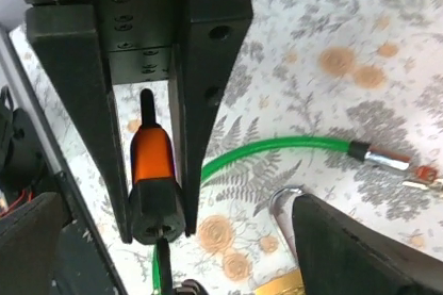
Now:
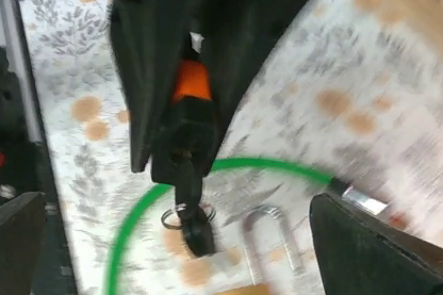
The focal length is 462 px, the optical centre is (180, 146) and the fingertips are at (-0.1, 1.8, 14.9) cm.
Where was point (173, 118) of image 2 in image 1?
[135, 203]
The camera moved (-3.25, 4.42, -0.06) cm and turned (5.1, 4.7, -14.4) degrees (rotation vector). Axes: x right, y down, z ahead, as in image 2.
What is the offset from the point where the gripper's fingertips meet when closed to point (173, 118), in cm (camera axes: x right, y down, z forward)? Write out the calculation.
Same point in image 1: (135, 203)
Lens distortion: small
With the camera's turn undone = (135, 203) rotated by (-5.1, -4.7, 14.4) degrees = (77, 228)
Shift in y = 228 - 118 = 110 px
Pixels from centre = 228 - 146 = 82 px
Depth = (focal length × move down - pixels from centre × move ahead) / shift = (462 × 4.42 - 82 × (-0.06)) / 110 = (2042.04 - (-4.92)) / 110 = 2046.96 / 110 = 18.6 cm
Right of the camera = (x - centre x) × depth / focal length = (173 - 180) × 18.6 / 462 = -0.3 cm
Down from the camera = (y - centre y) × depth / focal length = (118 - 146) × 18.6 / 462 = -1.1 cm
From the fingertips = (right, down, depth) - fingertips = (-0.3, -1.1, 18.6) - (-0.1, 1.8, 14.9) = (-0.2, -2.9, 3.7) cm
If I closed now, would that point be between the fingertips? no
